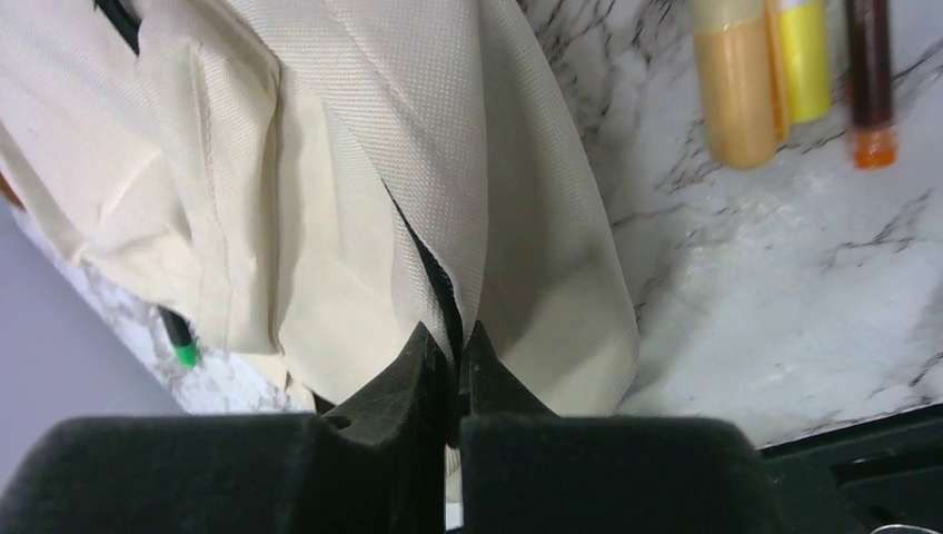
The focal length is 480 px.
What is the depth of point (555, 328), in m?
0.196
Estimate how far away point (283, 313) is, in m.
0.275
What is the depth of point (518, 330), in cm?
19.4
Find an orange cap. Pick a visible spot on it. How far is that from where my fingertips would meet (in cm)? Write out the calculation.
Where the fingertips would meet: at (457, 331), depth ≈ 14.9 cm
Orange cap: at (875, 144), depth ≈ 13.0 cm
Ahead = object depth - fingertip depth = 13.0 - 14.9 = -1.9 cm
Right of the fingertips ≈ 11.4 cm
Down from the fingertips ≈ -5.3 cm
Straight-line distance = sqrt(ahead^2 + right^2 + down^2) = sqrt((-1.9)^2 + 11.4^2 + (-5.3)^2) = 12.7 cm
